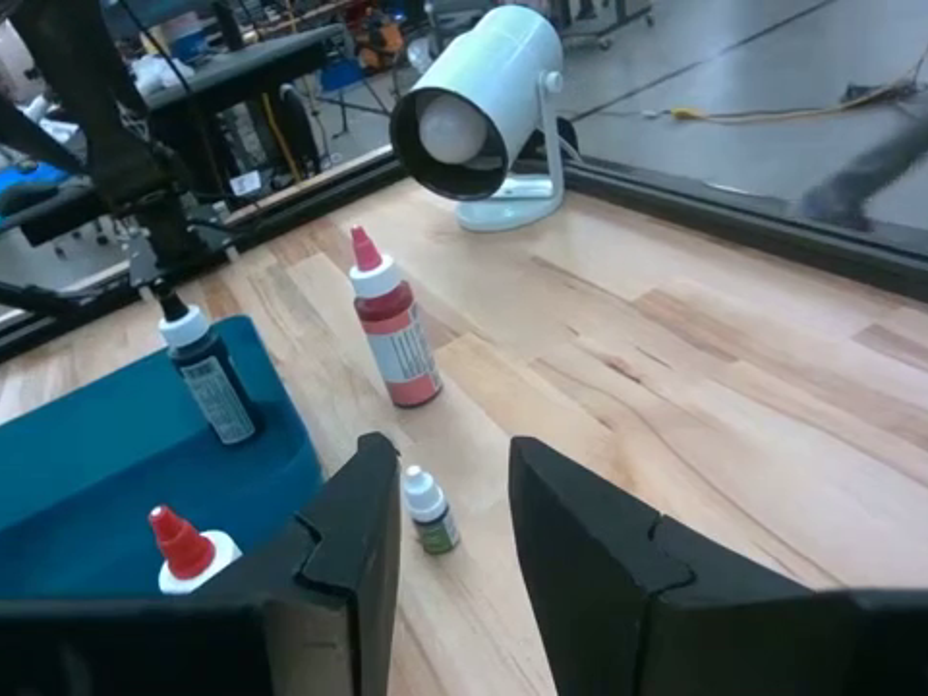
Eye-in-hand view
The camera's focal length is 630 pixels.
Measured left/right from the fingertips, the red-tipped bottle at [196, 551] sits eight centimetres left.
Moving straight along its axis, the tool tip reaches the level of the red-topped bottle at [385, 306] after twenty-five centimetres.
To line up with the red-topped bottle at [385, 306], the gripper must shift left.
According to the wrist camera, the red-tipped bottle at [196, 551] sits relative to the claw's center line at eight centimetres down.
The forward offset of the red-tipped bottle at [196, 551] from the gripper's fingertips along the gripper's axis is seven centimetres.
